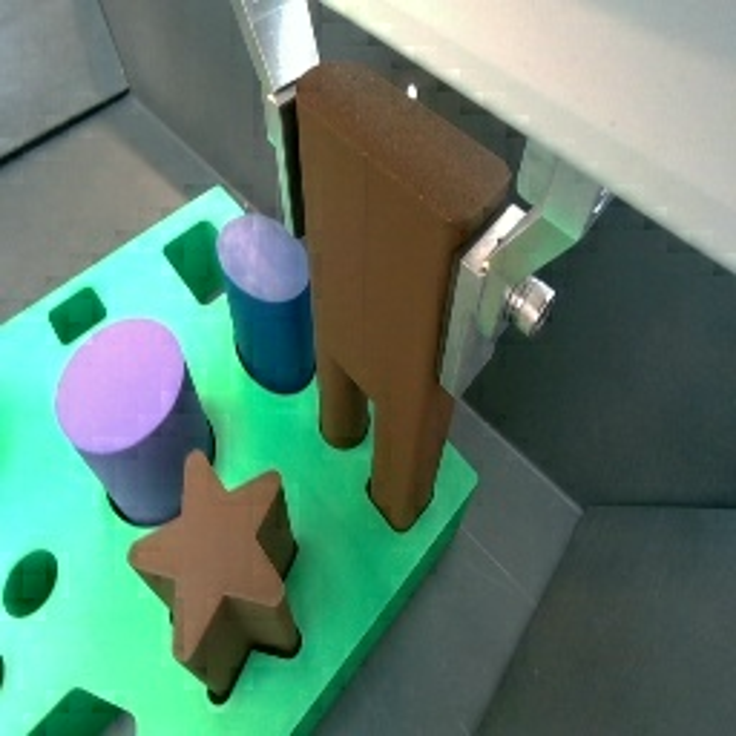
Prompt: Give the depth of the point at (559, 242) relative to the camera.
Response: 95 mm

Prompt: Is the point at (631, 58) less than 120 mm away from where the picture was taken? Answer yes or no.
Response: yes

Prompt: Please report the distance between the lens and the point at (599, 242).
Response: 213 mm

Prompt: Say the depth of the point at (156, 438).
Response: 175 mm

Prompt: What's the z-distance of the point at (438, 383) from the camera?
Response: 141 mm

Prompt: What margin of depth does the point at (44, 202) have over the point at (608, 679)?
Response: 180 mm

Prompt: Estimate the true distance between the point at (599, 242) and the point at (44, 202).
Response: 415 mm

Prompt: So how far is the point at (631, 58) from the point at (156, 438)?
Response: 172 mm

